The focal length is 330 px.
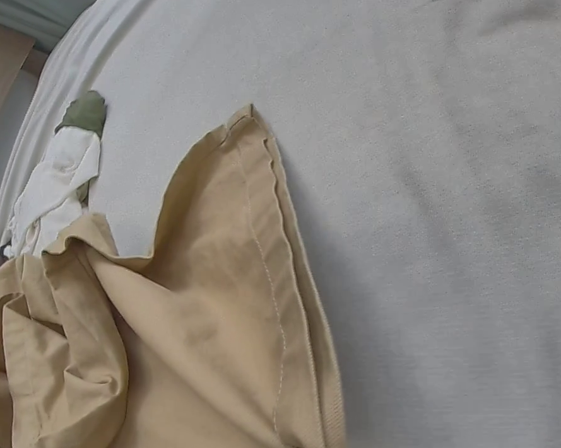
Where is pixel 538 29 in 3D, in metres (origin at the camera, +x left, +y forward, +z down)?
(-0.124, 0.127, -0.107)

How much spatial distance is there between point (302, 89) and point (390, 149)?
7.9cm

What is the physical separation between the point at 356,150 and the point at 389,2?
4.45 inches

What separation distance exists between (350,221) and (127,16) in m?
0.563

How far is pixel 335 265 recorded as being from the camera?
0.153 meters

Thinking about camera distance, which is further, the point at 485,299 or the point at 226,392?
the point at 226,392

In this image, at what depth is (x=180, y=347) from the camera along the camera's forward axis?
0.487 feet

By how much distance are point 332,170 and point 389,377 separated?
0.349ft

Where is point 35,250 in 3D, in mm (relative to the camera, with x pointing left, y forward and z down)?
(273, 325, 18)

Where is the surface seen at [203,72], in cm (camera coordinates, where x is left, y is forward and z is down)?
(6.9, 28.3, -13.4)

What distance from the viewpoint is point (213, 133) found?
0.690 feet

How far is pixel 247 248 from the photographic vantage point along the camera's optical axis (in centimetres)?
15.9

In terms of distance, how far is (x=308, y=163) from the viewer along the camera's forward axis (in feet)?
0.596

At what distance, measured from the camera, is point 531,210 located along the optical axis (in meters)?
0.107

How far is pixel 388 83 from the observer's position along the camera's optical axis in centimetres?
16.8

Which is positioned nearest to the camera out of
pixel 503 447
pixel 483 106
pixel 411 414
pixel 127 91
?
pixel 503 447

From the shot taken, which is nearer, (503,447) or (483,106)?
(503,447)

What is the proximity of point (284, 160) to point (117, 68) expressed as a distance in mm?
386

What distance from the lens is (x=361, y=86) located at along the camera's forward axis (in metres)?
0.178

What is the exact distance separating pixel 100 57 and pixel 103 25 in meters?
0.224

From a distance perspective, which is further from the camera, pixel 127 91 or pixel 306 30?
pixel 127 91

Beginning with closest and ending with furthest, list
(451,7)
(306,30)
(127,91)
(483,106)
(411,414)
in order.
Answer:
(411,414)
(483,106)
(451,7)
(306,30)
(127,91)

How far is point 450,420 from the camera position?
9.9 cm
